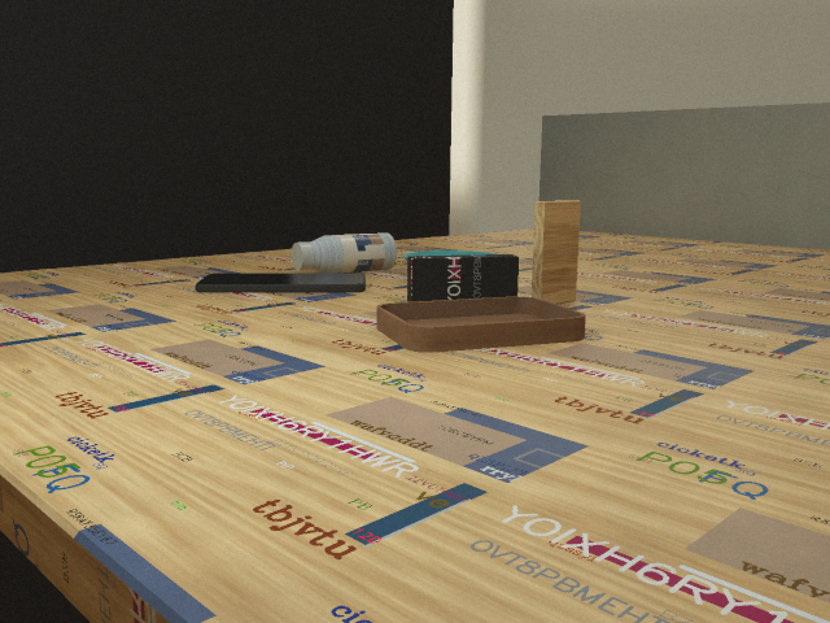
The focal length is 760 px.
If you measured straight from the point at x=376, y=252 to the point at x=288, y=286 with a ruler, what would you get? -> approximately 16.0 centimetres
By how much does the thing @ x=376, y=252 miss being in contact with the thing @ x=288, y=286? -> approximately 2.5 centimetres
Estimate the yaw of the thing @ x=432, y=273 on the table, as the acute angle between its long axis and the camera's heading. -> approximately 76°
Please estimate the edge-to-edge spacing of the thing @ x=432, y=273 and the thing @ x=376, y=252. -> approximately 19.6 centimetres
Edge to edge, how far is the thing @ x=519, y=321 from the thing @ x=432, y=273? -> approximately 4.1 centimetres
